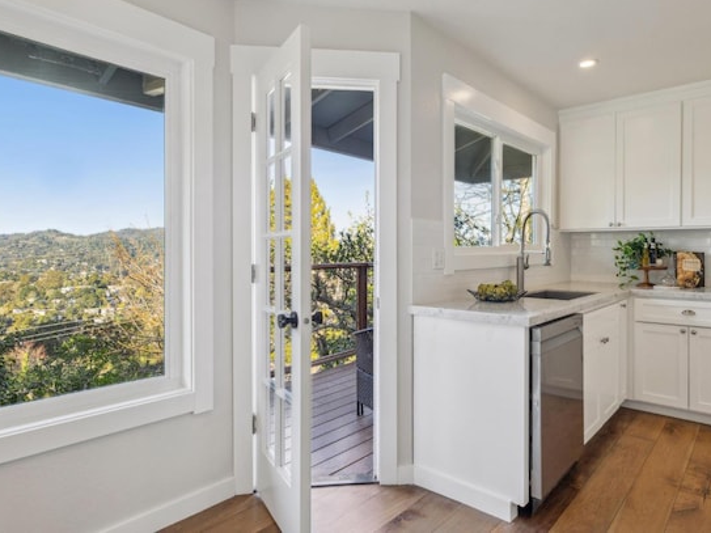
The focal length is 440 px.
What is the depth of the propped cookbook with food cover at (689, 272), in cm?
337.5
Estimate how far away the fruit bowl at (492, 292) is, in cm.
243.8
